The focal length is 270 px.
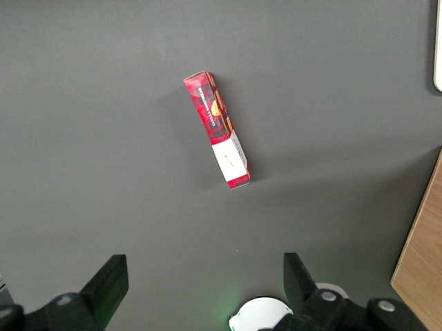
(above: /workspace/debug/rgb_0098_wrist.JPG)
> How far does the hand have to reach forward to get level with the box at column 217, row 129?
About 32.1 cm along the axis.
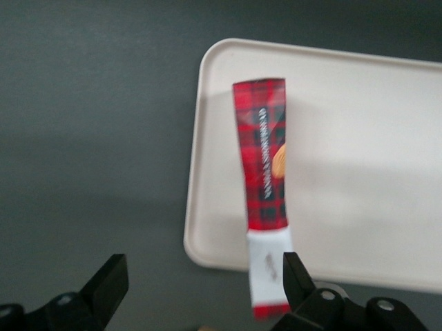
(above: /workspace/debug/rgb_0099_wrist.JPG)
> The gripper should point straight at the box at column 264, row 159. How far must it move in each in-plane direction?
Slide 4.4 cm right and 5.3 cm up.
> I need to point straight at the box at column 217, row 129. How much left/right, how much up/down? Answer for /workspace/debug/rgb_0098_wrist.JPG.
Shift 0.4 cm right and 6.9 cm up.
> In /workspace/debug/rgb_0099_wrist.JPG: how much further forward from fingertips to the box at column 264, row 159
5.0 cm more.
